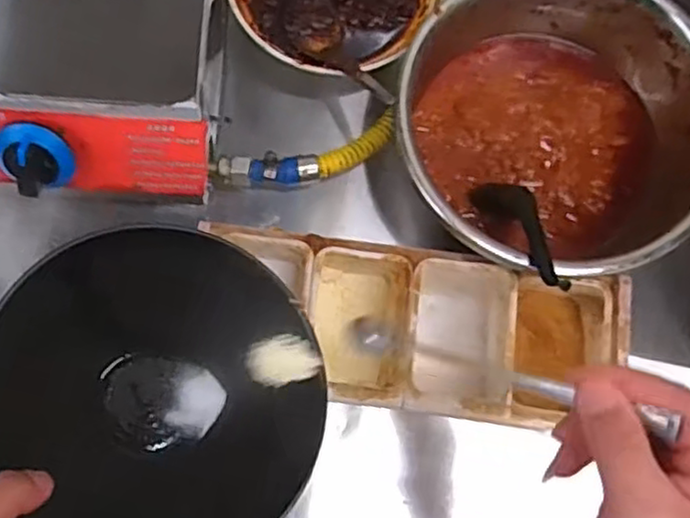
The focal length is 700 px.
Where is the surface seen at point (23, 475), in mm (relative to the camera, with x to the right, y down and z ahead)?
(-170, 114, 348)

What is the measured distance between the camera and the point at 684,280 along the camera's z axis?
609 millimetres

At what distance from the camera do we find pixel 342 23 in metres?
0.58

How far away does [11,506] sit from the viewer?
1.097 feet

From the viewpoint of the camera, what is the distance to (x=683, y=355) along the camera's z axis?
602 millimetres

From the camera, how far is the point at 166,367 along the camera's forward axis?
17.70 inches

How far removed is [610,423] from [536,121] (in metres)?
0.32

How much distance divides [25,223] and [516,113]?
0.40m

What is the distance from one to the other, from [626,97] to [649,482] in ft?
1.22

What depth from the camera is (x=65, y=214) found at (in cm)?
55.7

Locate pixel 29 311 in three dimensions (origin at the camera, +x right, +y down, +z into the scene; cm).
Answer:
(-18.2, 3.0, 38.4)

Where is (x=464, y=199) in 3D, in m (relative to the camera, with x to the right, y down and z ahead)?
(0.091, -0.046, 0.575)

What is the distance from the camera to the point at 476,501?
0.78 meters

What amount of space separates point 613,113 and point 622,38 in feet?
0.20

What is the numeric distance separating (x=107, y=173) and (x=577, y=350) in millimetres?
371

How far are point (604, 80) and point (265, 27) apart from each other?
0.895 ft

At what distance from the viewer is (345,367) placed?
0.51 meters

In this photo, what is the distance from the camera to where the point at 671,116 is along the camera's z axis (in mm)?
574
